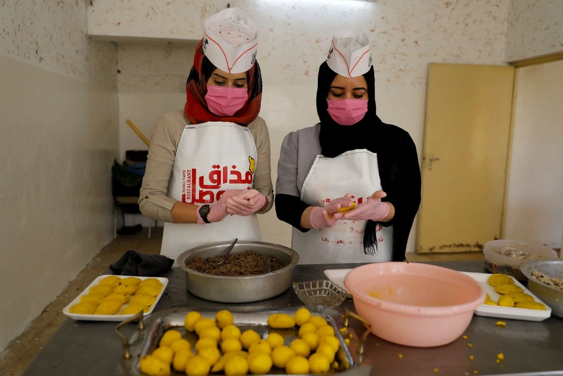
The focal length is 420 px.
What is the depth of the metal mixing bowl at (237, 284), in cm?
124.4
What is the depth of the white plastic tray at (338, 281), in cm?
144.1
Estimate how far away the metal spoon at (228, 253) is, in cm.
149.8
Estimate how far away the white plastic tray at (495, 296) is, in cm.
118.5
